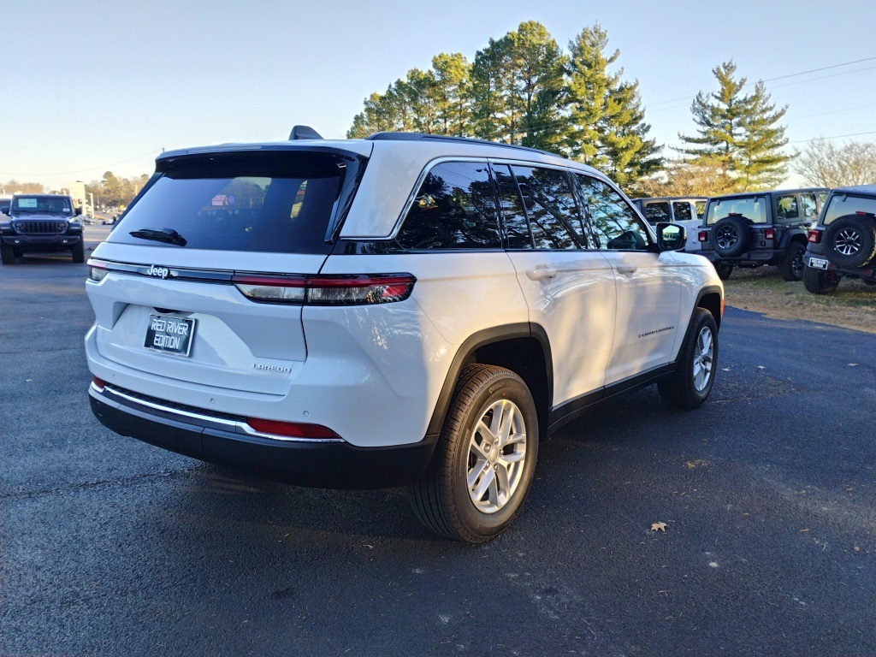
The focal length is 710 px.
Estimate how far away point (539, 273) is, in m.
3.258
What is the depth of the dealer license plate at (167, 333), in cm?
279.4
